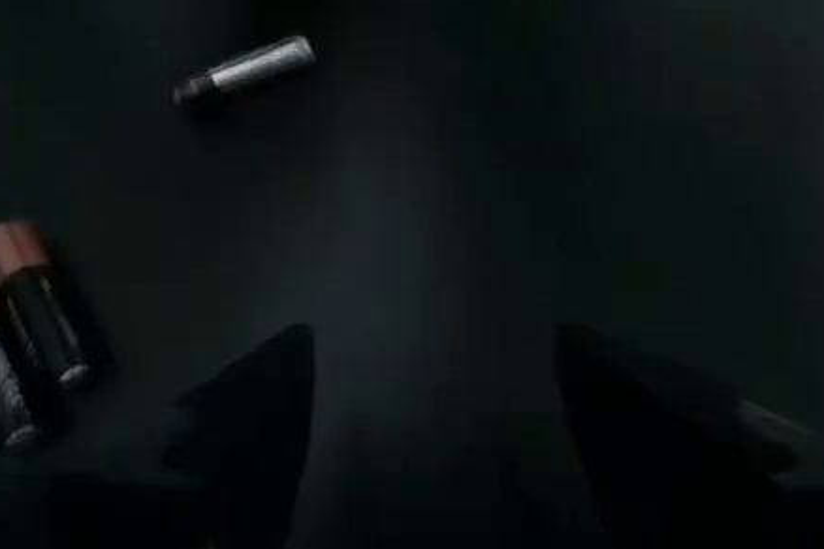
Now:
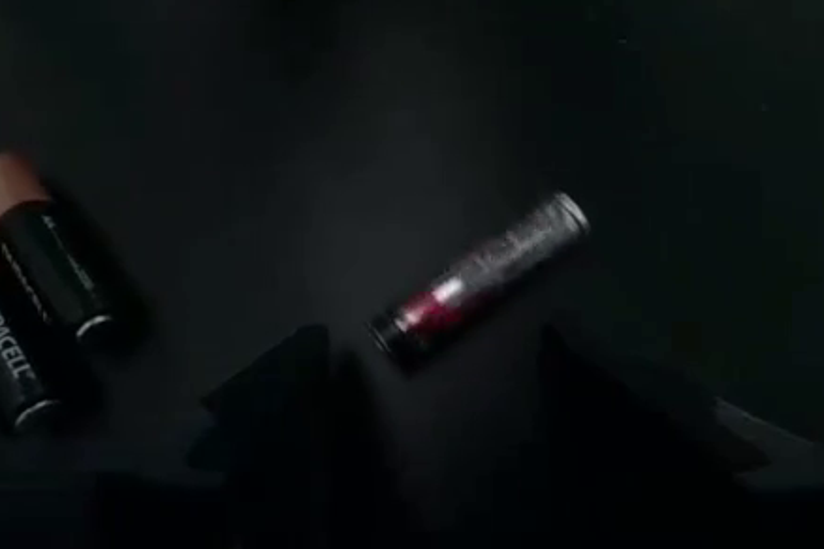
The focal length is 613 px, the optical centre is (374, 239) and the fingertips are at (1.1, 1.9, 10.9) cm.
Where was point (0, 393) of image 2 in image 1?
out of view
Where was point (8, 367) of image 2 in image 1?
[5, 395]
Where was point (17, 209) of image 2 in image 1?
[22, 272]
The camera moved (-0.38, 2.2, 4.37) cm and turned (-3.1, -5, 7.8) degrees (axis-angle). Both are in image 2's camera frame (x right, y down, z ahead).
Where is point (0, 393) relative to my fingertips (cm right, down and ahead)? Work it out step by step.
Match in image 1: out of view, so can't triangulate
Estimated depth ≈ 11.0 cm
Right of the camera = (x - centre x) * depth / focal length = (0 - 374) * 11.0 / 613 = -6.7 cm
Down from the camera = (y - centre y) * depth / focal length = (393 - 239) * 11.0 / 613 = 2.8 cm
From the fingertips = (right, down, depth) - fingertips = (-6.7, 2.8, 11.0) - (1.1, 1.9, 10.9) = (-7.8, 0.9, 0.1) cm
Would closing now pinch that exact spot? no
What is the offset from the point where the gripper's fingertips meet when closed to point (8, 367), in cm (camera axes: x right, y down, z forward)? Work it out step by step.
Match in image 1: (5, 395)
Lens distortion: small
Corrected for the turn = (5, 395) rotated by (3.1, 5, -7.8) degrees = (99, 396)
Disparity in x = 99 - 8 = 91 px
Pixels from centre = 99 - 374 = -275 px
Depth = (focal length * move right - pixels from centre * move ahead) / disparity = (613 * (-0.38) - (-275) * 4.37) / 91 = (-232.94 - (-1201.75)) / 91 = 968.81 / 91 = 10.6 cm
Right of the camera = (x - centre x) * depth / focal length = (8 - 374) * 10.6 / 613 = -6.3 cm
Down from the camera = (y - centre y) * depth / focal length = (367 - 239) * 10.6 / 613 = 2.2 cm
From the fingertips = (right, down, depth) - fingertips = (-6.3, 2.2, 10.6) - (1.1, 1.9, 10.9) = (-7.4, 0.3, -0.3) cm
Would closing now pinch that exact spot? no
